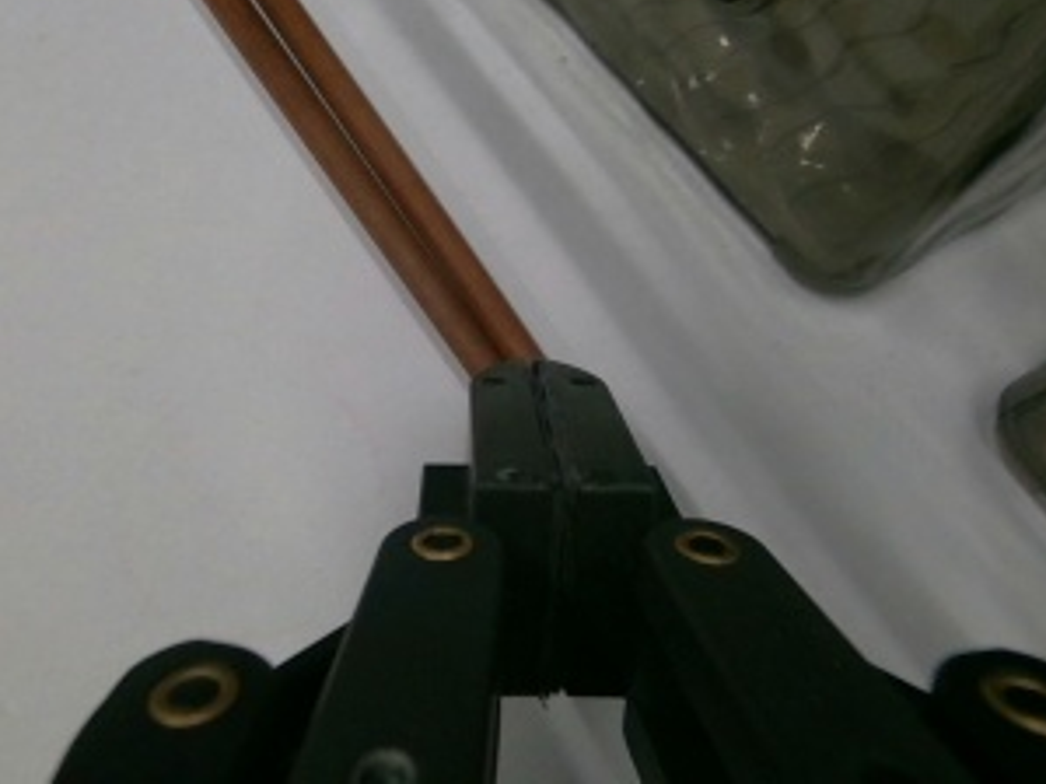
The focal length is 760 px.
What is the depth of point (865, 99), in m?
0.098
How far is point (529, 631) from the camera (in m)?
0.074
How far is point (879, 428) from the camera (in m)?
0.115
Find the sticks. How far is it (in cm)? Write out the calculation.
Location: (344, 138)
Edge pixels: (325, 170), (385, 127)
Size in the image = √((385 − 325)² + (170 − 127)²) = 74 px
Real size ≈ 1.4 cm
Distance from the camera = focal length × real size / size in the image = 760 × 1.4 / 74 = 14.4 cm
